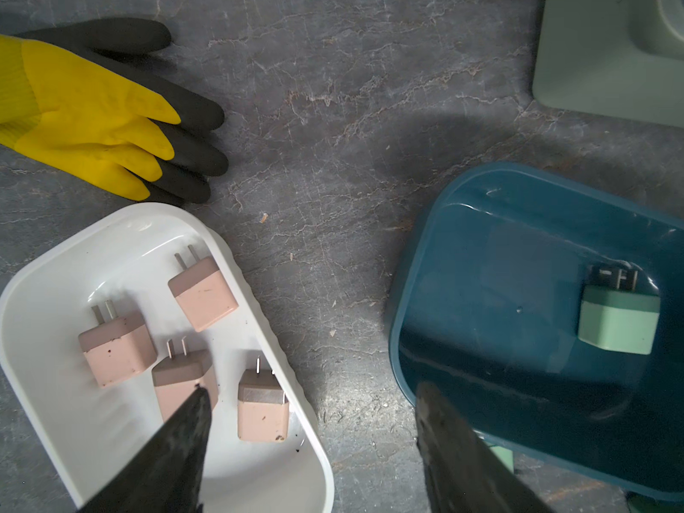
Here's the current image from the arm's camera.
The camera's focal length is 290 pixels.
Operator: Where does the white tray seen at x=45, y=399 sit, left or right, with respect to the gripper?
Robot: Left, that's it.
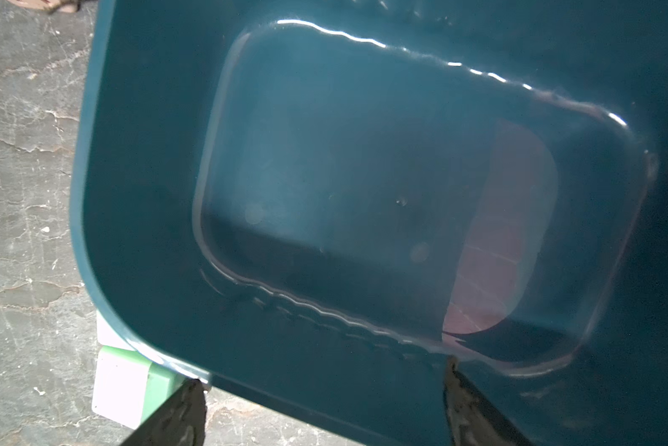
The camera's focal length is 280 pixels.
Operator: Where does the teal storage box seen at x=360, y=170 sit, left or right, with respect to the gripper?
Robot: Right, that's it.
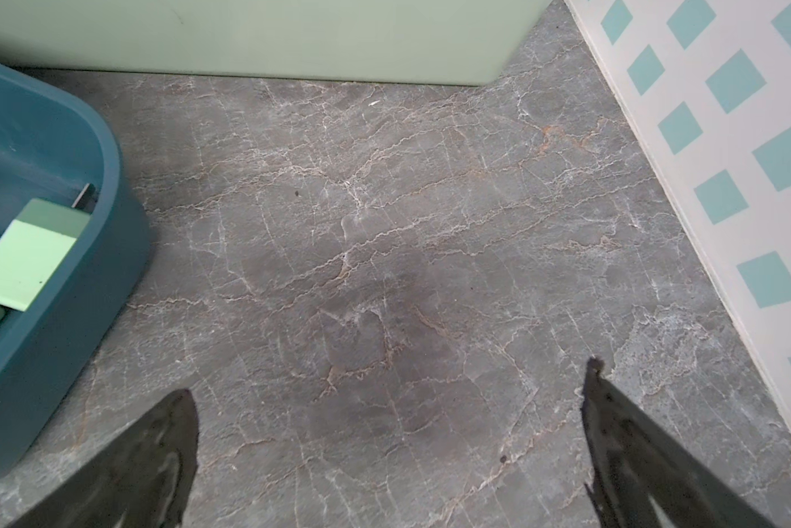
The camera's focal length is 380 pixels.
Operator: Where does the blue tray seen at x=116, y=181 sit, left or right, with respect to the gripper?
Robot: Left, that's it.
